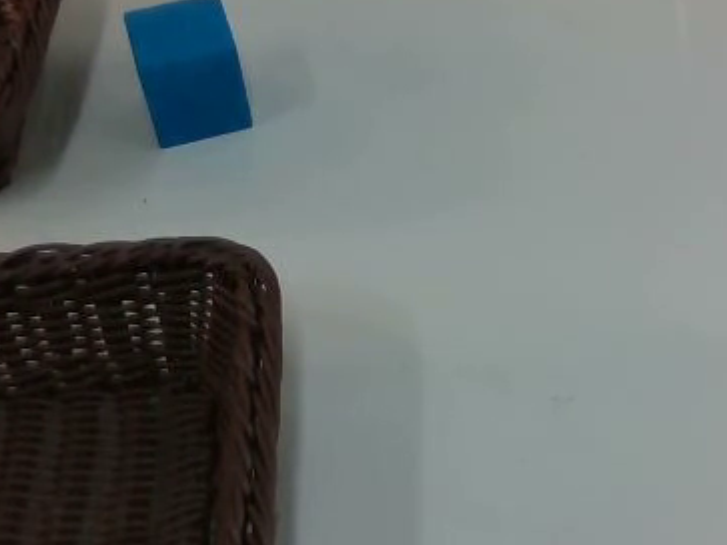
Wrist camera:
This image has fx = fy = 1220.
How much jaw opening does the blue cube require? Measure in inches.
about 1.8 inches
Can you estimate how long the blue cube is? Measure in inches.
about 2.6 inches
